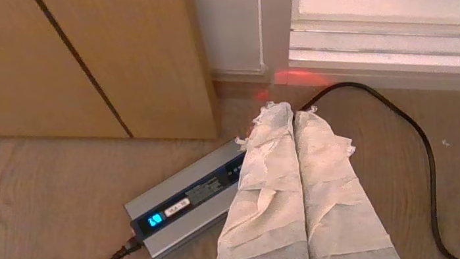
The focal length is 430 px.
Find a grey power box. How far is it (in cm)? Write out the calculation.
Location: (184, 205)
Edge pixels: (177, 173), (209, 226)
Size in the image = √((209 − 177)² + (226 − 173)²) = 62 px
Physical size ≈ 10.4 cm
Depth = focal length × physical size ÷ size in the image = 430 × 10.4 ÷ 62 = 72.1 cm
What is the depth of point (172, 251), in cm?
69.5
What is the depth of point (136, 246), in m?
0.685
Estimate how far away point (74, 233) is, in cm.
73.8
